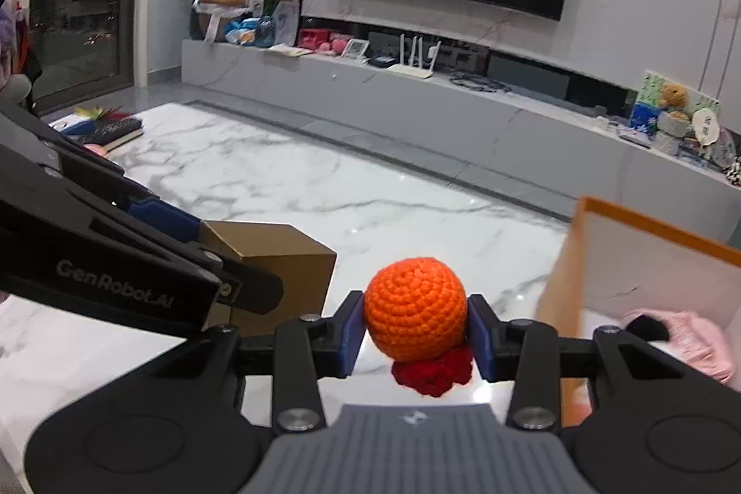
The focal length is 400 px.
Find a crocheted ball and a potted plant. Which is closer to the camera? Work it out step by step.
Crocheted ball: at (413, 299), depth ≈ 12.2 cm
Potted plant: at (279, 23), depth ≈ 202.7 cm
Compare the depths: 12.2 < 202.7
Closer to the camera: crocheted ball
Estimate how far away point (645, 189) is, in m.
1.46
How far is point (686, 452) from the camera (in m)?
0.04
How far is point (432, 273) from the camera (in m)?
0.13
